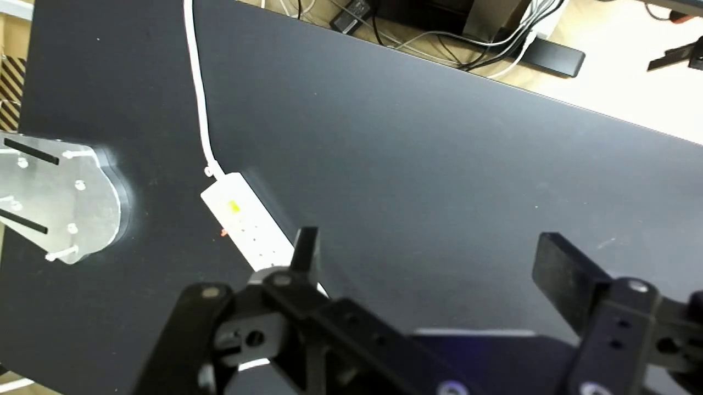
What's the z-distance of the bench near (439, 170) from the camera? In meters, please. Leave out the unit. 0.520
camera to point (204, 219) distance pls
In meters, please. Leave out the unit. 0.588
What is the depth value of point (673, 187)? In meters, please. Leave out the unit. 0.477
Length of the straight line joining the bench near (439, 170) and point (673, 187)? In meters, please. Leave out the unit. 0.271
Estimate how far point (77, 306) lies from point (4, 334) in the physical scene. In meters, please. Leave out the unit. 0.168
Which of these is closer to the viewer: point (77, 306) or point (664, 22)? point (77, 306)
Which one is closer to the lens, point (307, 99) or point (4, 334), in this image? point (307, 99)
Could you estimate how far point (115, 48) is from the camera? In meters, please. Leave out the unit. 0.568
